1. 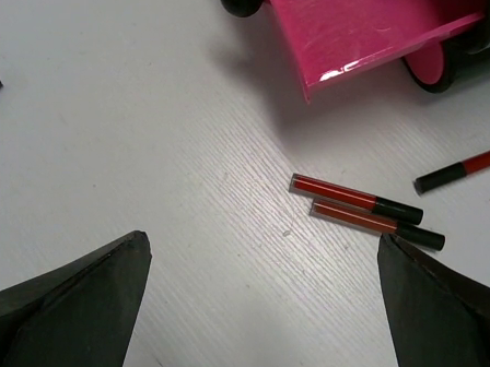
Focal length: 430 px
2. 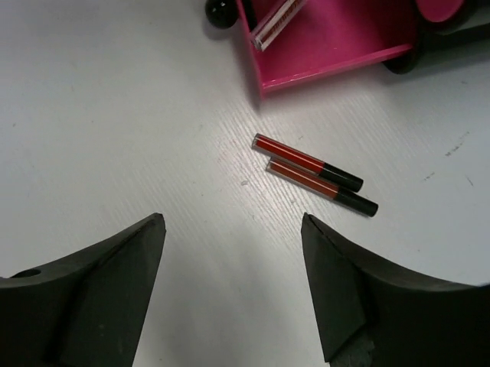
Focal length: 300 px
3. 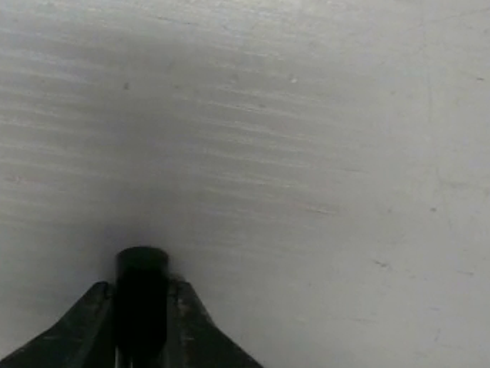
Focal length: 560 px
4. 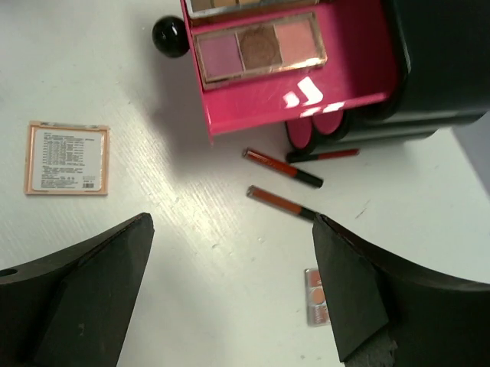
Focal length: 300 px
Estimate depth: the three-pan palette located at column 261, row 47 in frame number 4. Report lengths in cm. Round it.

25 centimeters

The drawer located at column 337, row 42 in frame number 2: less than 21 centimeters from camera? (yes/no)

no

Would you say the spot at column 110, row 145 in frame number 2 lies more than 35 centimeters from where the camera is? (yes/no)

no

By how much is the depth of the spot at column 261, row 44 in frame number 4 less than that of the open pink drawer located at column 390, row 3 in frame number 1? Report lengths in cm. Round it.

5 centimeters

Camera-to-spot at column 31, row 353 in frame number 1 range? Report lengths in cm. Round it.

8 centimeters

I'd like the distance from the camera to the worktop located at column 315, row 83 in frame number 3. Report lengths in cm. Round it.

13 centimeters

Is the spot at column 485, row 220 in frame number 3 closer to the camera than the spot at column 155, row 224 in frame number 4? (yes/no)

yes

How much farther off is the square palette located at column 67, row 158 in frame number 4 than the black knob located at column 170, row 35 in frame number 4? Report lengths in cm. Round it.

7 centimeters

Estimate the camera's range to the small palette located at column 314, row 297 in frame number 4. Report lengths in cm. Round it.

36 centimeters

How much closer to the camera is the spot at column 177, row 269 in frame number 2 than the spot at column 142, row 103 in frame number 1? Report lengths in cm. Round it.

9 centimeters

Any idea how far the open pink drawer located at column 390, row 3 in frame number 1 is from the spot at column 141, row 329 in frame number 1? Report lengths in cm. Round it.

29 centimeters

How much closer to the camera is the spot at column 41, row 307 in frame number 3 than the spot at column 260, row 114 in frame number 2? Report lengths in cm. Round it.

14 centimeters

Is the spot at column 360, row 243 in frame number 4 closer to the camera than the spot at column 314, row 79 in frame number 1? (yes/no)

yes

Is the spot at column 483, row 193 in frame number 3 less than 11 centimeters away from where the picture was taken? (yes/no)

no

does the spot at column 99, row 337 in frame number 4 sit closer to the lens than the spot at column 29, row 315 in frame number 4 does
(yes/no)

no

